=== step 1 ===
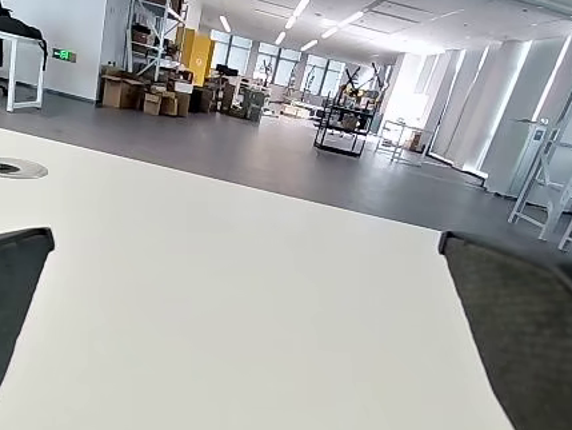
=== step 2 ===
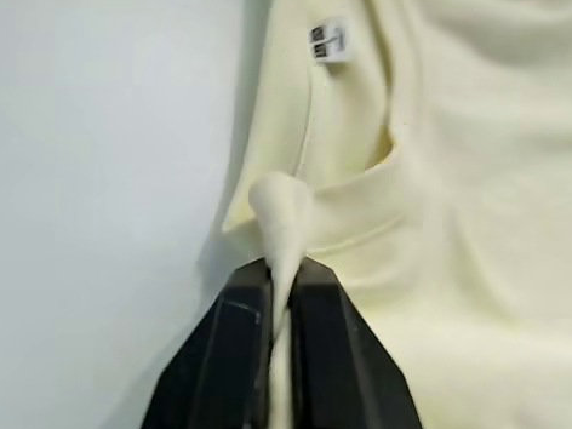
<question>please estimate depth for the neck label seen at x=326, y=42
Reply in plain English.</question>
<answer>The neck label seen at x=326, y=42 sits about 12.2 cm away.</answer>
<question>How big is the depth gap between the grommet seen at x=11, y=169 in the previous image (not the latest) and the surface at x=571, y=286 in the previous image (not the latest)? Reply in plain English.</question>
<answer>Just about 31.2 cm.</answer>
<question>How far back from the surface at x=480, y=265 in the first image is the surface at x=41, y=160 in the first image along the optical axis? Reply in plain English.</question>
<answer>About 33.8 cm further away.</answer>
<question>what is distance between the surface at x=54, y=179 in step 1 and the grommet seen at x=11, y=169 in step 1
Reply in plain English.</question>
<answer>That's roughly 4.5 cm.</answer>
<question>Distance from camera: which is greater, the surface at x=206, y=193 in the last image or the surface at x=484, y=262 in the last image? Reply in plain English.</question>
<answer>Probably the surface at x=484, y=262 in the last image.</answer>
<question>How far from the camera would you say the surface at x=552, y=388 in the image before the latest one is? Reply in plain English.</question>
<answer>Around 6.5 cm.</answer>
